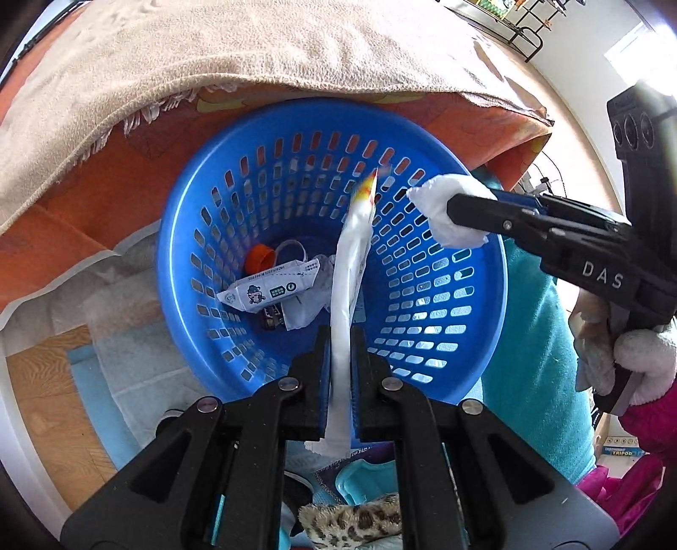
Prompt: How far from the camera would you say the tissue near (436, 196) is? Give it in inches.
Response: About 5.7in.

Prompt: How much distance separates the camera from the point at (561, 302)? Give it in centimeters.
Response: It's about 25.0cm away.

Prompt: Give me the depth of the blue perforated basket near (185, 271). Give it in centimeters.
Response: I'd estimate 14.1cm.

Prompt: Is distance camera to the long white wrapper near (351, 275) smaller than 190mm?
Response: Yes

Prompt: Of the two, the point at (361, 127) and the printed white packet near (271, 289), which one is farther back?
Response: It's the printed white packet near (271, 289).

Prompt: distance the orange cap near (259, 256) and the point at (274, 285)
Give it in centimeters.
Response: It comes to 12.5cm.

